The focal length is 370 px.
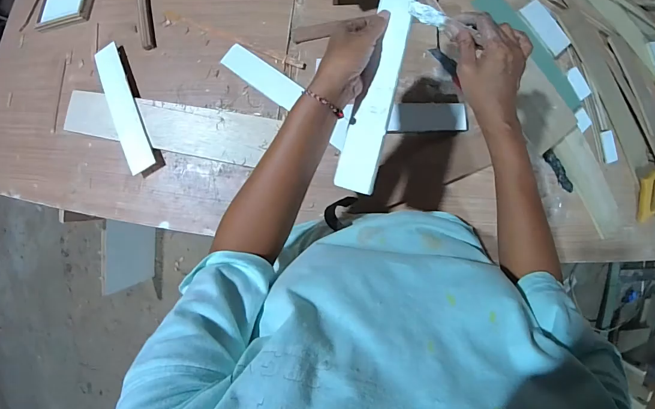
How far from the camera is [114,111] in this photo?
0.563 metres

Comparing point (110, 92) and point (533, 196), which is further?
point (110, 92)

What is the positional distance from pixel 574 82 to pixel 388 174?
42.5cm

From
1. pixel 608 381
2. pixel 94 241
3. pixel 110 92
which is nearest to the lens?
pixel 608 381

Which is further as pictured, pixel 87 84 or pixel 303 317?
pixel 87 84

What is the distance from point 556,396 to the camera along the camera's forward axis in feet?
0.623

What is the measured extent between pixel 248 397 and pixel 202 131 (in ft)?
1.545

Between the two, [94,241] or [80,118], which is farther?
[94,241]

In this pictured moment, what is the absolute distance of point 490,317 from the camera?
0.261 meters

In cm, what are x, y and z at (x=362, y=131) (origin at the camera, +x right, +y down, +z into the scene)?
(3.6, -7.5, 37.5)

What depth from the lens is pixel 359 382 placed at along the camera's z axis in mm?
212

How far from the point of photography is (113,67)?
0.560m

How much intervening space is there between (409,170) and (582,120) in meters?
0.374

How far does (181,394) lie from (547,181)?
2.087ft

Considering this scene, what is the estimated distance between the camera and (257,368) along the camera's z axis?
0.201 m

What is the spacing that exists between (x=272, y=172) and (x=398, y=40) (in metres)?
0.191

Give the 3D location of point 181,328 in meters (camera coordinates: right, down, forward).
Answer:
(-0.100, 0.088, 0.232)

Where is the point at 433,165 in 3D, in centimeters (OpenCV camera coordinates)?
(16.8, -6.1, 56.7)

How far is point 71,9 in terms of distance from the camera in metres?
0.552

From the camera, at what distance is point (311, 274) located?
278 millimetres

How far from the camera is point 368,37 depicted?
1.149 feet

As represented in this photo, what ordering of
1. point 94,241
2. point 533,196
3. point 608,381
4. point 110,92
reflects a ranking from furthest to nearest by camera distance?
point 94,241 → point 110,92 → point 533,196 → point 608,381

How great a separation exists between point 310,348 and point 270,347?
2.6cm
